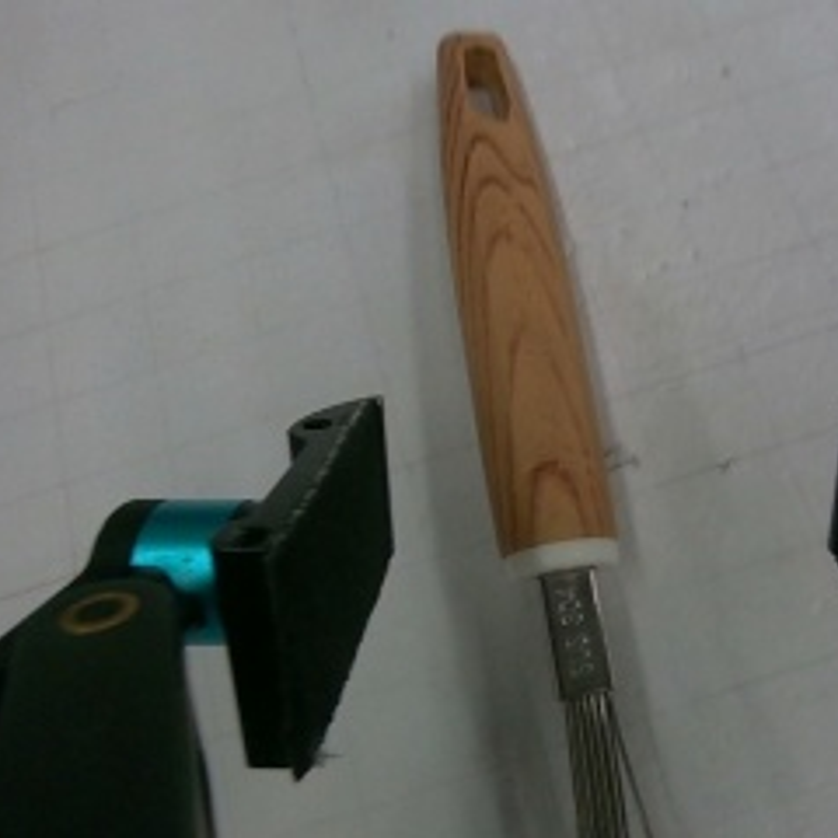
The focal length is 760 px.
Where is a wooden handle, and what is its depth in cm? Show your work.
Pixel: (515, 302)
Endpoints: (459, 298), (566, 280)
Apparent size = √((566 - 459)² + (298 - 280)²) = 109 px
True size ≈ 2.1 cm
Distance from the camera = focal length · true size / apparent size = 760 · 2.1 / 109 = 14.6 cm
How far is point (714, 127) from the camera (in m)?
0.171
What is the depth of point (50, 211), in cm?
18.2
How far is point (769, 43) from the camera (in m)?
0.176
